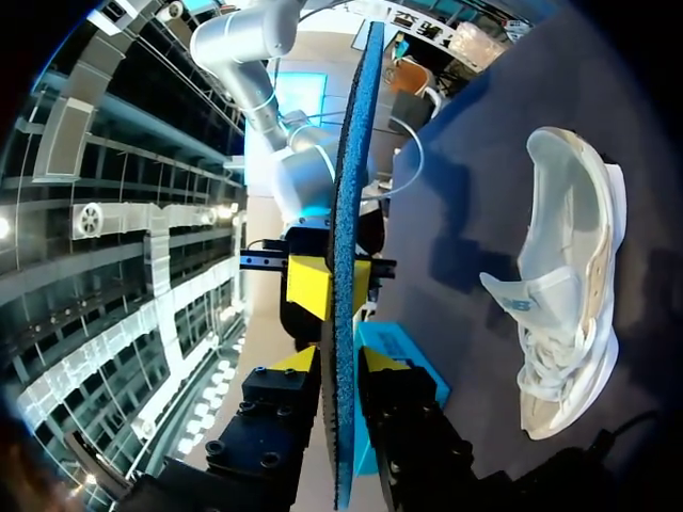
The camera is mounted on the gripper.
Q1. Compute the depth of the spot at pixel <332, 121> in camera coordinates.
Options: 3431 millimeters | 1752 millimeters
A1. 1752 millimeters

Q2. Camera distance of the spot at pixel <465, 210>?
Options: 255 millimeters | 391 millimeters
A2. 391 millimeters

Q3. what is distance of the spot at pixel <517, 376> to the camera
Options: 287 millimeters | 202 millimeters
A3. 202 millimeters

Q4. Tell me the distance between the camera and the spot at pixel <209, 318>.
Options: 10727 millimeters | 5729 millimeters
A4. 5729 millimeters

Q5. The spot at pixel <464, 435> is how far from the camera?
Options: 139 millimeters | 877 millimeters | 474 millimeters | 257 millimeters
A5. 257 millimeters

